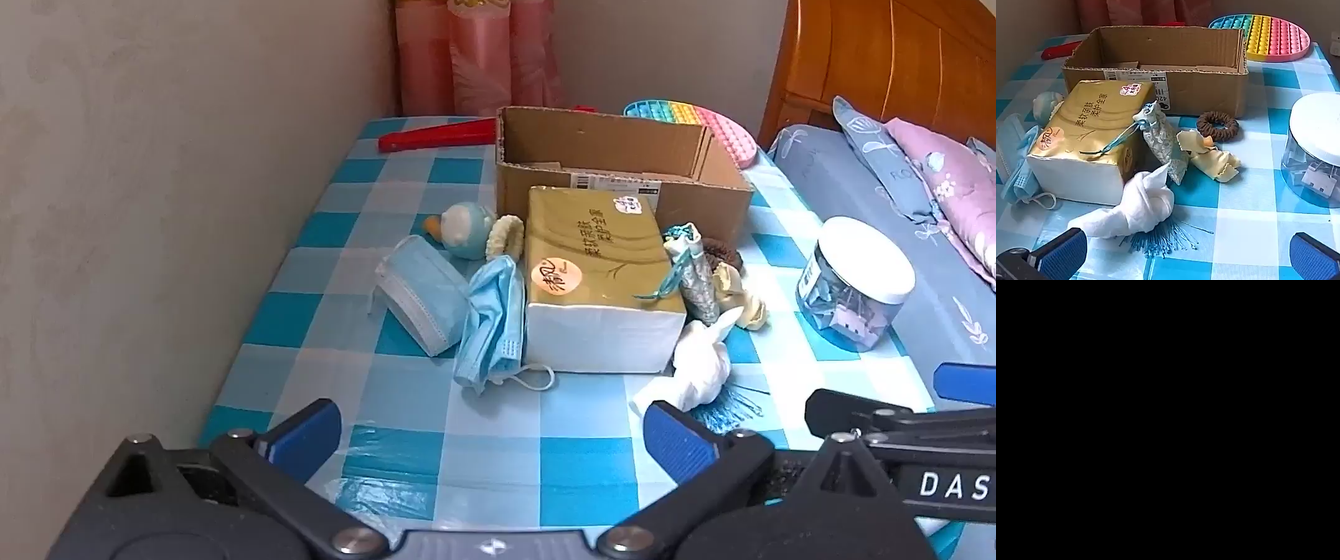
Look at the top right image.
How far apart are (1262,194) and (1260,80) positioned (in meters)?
0.219

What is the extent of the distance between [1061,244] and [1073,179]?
0.181 m

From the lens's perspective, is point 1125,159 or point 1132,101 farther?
point 1132,101

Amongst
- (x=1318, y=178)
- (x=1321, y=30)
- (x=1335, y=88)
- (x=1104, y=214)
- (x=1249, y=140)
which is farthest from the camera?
(x=1321, y=30)

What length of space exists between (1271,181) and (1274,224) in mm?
53

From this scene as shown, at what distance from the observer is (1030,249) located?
0.877 feet

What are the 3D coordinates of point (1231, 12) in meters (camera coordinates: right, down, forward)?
(0.248, -0.519, 1.189)

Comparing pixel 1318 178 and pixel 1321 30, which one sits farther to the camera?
pixel 1321 30

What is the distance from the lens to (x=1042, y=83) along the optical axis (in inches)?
19.61

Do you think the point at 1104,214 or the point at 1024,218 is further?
the point at 1024,218

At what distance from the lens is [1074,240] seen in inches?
4.59

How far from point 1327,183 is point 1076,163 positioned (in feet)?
0.754

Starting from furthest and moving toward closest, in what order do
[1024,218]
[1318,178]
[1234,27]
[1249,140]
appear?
[1234,27]
[1249,140]
[1024,218]
[1318,178]

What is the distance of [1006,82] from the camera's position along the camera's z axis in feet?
1.706

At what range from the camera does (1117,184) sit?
27.5cm

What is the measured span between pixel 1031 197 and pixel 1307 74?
1.432 feet

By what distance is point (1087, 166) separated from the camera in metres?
0.267

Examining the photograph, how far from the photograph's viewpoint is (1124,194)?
0.266m

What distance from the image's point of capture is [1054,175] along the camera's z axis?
0.284 m

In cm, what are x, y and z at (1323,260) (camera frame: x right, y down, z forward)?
(5.2, 4.0, 9.2)

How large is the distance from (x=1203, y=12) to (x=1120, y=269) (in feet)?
3.424

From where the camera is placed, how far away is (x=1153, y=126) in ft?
0.949

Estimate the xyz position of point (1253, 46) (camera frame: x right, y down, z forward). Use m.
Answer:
(0.147, -0.166, 0.522)
